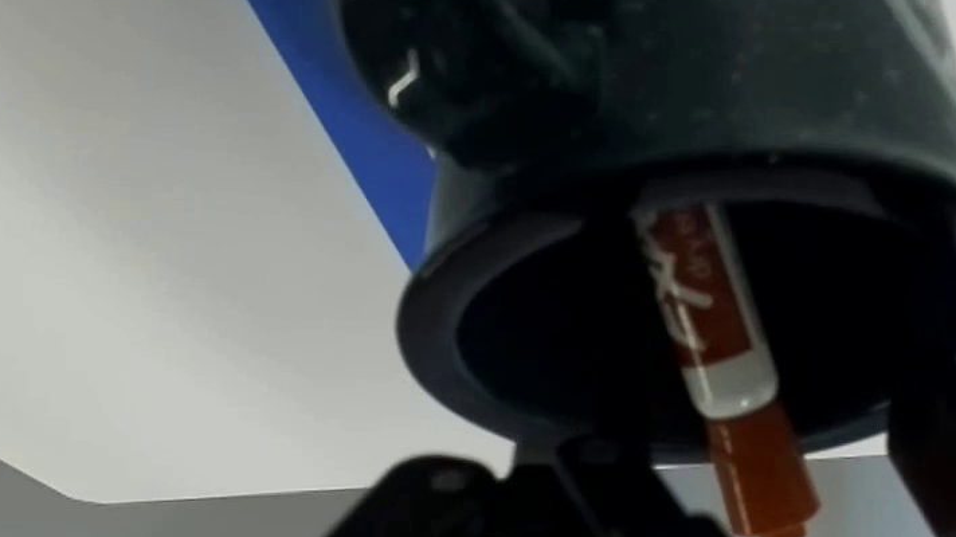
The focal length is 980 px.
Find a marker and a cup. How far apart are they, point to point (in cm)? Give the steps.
Marker: at (709, 309), depth ≈ 17.7 cm
Cup: at (690, 15), depth ≈ 13.8 cm
Gap across the image ≈ 4.2 cm
Depth gap = 17.7 - 13.8 = 3.9 cm
Total distance = √(gap across the image² + depth gap²) = √(4.2² + 3.9²) = 5.7 cm
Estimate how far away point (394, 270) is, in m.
0.311
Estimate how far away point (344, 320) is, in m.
0.337
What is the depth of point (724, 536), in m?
0.100
